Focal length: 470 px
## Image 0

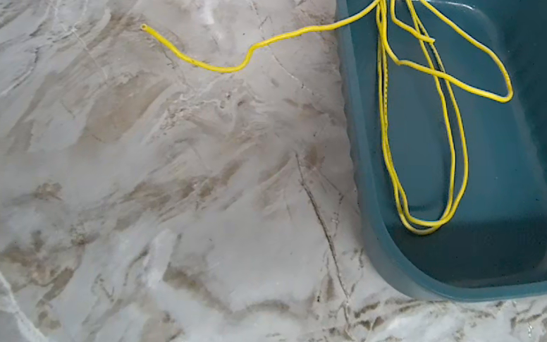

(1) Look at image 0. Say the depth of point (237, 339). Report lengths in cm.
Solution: approx. 27.3 cm
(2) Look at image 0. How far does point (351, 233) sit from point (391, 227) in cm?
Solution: approx. 2.5 cm
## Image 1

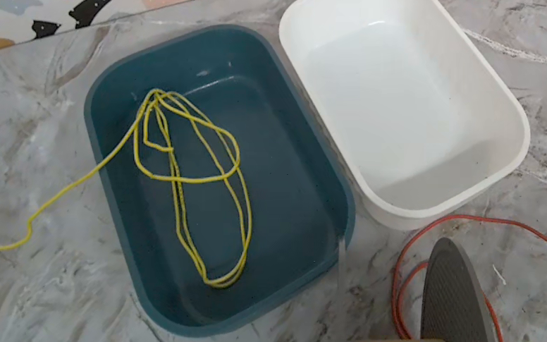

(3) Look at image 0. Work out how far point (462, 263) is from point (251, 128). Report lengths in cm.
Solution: approx. 15.7 cm
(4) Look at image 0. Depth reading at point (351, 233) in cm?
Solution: approx. 29.6 cm
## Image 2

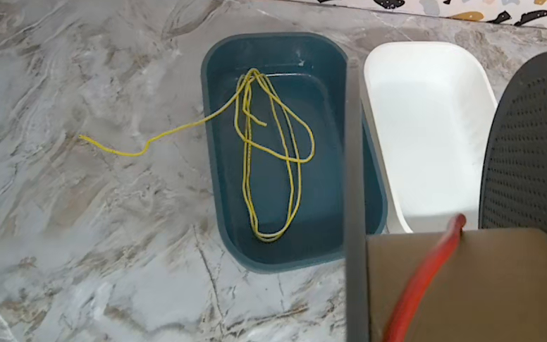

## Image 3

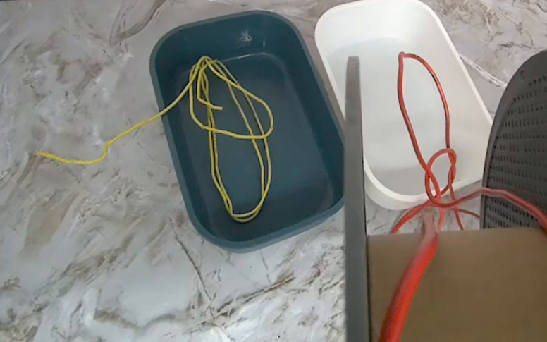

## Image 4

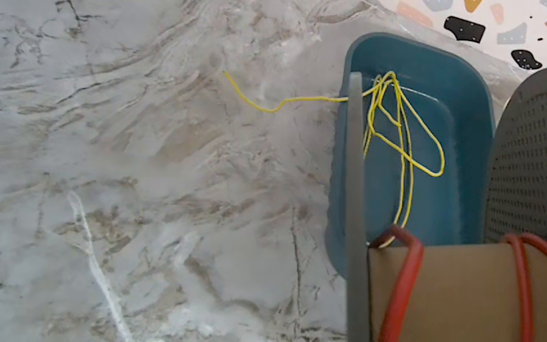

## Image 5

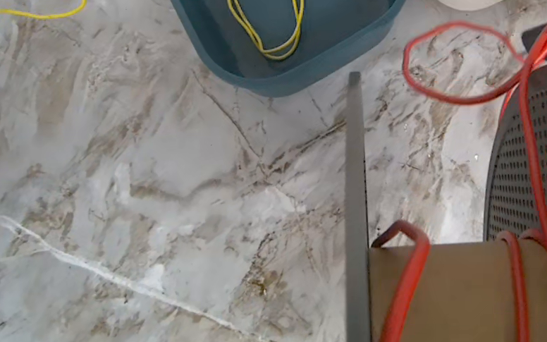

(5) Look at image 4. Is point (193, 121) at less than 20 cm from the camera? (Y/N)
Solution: N
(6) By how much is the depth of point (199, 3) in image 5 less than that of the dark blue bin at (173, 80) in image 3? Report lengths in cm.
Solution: 15.4 cm
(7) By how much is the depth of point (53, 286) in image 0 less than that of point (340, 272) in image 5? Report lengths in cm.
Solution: 7.9 cm
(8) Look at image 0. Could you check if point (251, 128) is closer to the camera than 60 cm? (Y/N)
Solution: Y
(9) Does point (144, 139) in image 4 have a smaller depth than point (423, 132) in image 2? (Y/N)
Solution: Y
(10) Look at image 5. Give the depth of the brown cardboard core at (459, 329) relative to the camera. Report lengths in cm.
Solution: approx. 12.2 cm
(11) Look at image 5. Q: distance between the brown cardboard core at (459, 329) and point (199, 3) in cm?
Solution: approx. 33.3 cm
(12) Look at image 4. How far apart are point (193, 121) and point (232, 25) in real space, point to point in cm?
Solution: approx. 12.1 cm
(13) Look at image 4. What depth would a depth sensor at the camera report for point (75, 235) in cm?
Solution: approx. 41.2 cm
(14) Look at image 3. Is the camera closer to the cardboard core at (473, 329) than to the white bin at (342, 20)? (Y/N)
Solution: Y
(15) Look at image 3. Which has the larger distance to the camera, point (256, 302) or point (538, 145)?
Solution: point (256, 302)
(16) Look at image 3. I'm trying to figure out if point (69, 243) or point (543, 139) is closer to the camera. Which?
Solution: point (543, 139)
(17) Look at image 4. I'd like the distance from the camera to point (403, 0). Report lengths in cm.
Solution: approx. 58.9 cm
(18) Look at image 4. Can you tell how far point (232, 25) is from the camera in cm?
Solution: approx. 52.3 cm
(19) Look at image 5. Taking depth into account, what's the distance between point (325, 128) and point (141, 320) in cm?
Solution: approx. 18.6 cm
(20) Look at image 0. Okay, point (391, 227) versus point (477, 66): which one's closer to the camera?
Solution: point (391, 227)
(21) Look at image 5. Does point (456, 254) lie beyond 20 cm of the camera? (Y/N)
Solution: N
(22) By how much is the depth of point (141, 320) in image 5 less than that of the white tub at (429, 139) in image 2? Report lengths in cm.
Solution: 19.0 cm
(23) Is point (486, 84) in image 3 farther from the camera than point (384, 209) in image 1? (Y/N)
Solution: Y
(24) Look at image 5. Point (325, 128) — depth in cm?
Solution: approx. 37.4 cm
